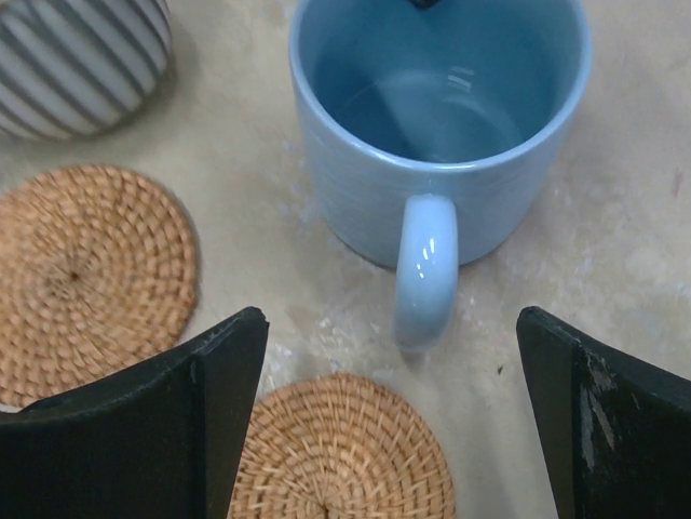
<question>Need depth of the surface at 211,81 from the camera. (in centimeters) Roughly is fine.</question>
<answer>24cm.</answer>
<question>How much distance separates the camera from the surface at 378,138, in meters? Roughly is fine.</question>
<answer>0.21m.</answer>
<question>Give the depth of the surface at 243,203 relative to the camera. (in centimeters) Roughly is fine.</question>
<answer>22cm.</answer>
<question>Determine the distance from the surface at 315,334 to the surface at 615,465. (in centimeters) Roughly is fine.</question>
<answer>14cm.</answer>
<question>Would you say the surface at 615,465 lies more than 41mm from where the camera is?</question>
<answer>Yes.</answer>
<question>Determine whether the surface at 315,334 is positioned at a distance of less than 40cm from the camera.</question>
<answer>Yes.</answer>
